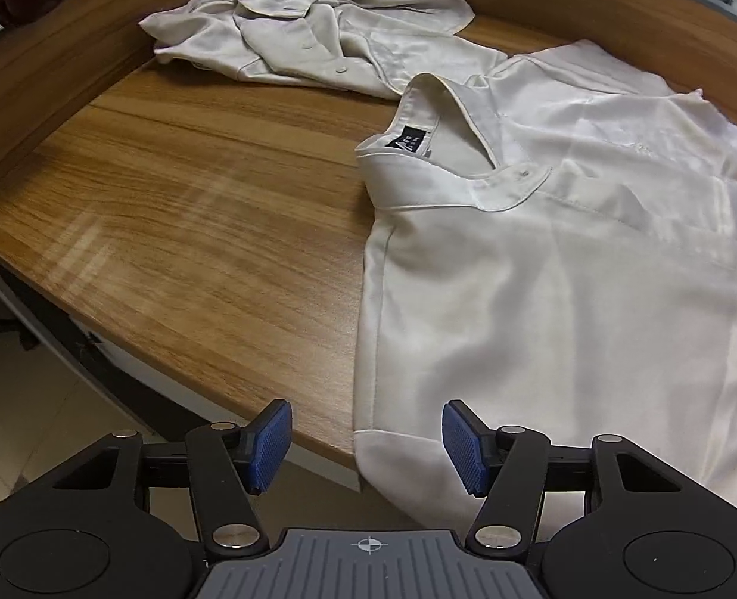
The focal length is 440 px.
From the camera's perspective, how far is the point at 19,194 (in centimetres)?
30.1

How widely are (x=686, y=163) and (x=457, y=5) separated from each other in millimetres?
384

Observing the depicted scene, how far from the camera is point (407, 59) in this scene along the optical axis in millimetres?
412

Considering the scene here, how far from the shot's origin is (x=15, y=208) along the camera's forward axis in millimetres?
291

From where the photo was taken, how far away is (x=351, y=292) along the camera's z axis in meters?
0.248

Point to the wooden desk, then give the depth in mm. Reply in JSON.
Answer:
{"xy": [183, 218], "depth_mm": 280}

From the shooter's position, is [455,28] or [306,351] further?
[455,28]

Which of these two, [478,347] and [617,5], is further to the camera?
[617,5]

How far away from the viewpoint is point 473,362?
21.4 centimetres

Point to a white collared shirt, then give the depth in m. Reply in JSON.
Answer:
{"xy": [582, 266], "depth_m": 0.254}

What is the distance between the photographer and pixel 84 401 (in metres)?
0.907

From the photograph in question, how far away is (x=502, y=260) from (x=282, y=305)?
0.127 meters

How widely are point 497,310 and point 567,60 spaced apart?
1.286 feet

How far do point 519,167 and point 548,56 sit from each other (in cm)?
24.8

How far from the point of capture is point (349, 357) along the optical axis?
22.4 cm

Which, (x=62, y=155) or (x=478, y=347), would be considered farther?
(x=62, y=155)

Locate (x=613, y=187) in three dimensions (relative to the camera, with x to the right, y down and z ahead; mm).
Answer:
(188, -85, 298)

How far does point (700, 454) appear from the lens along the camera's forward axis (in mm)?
185

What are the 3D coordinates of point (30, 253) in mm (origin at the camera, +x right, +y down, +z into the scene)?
(-251, -33, 261)
